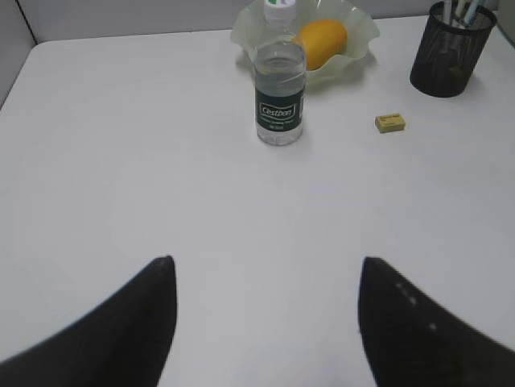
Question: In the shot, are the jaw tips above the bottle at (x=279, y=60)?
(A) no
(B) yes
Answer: A

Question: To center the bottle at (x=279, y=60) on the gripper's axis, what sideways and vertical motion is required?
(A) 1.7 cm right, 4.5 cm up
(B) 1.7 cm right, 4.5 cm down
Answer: A

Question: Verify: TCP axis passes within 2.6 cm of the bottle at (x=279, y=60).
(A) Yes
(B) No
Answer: B

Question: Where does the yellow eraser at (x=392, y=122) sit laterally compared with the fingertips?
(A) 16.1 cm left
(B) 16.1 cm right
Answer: B

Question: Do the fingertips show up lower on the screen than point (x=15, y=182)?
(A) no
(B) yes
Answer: B

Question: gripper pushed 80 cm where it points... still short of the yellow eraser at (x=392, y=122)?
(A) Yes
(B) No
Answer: B

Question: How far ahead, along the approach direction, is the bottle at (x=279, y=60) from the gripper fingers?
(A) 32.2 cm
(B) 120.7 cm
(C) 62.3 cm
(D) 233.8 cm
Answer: A

